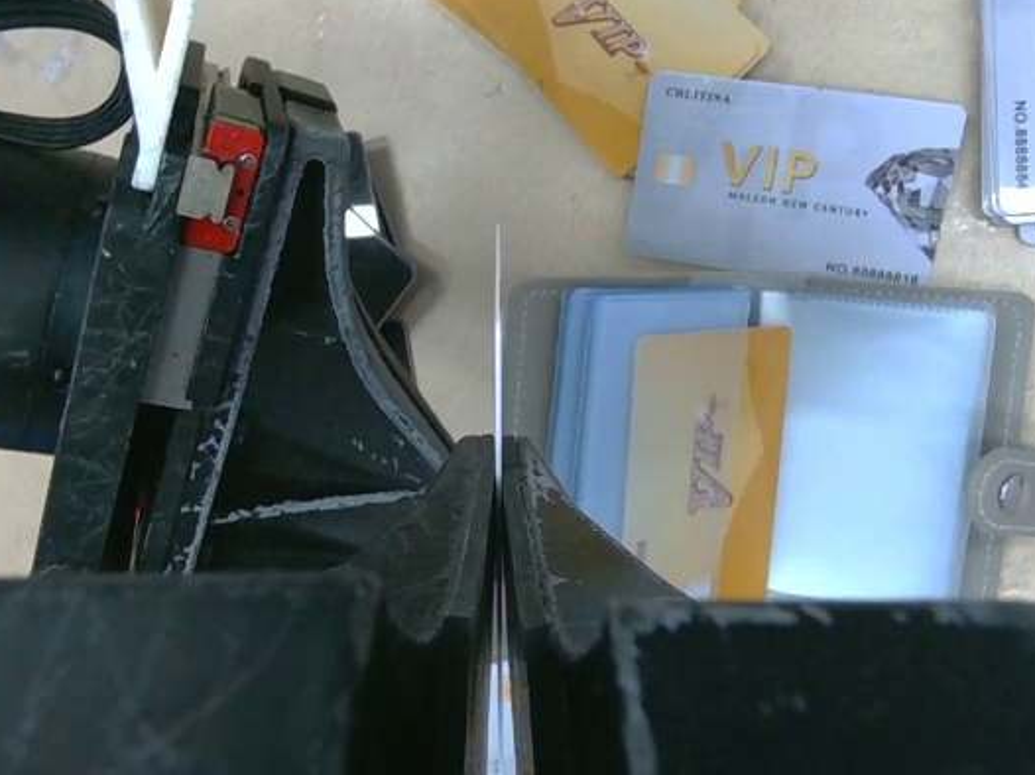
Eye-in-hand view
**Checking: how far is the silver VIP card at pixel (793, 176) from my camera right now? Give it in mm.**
243

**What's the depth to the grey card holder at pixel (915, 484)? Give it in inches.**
9.5

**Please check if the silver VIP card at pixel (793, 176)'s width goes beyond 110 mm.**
Nope.

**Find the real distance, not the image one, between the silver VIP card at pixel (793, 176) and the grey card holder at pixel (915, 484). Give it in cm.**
9.5

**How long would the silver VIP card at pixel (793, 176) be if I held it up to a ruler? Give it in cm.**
8.6

